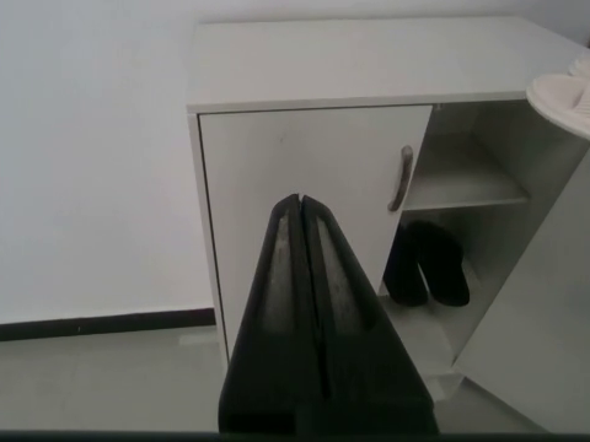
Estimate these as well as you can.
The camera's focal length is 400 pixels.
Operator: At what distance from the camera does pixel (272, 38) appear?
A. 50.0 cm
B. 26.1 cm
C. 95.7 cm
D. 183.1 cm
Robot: A
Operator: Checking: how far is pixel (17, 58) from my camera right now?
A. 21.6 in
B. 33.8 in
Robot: A
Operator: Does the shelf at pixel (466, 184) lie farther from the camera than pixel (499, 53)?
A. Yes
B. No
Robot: A
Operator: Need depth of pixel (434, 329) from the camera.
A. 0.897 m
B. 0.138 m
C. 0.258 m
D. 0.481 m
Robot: A
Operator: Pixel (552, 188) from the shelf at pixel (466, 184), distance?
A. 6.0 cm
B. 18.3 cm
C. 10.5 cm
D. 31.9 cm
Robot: C
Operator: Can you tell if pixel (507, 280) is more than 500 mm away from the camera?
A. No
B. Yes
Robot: B
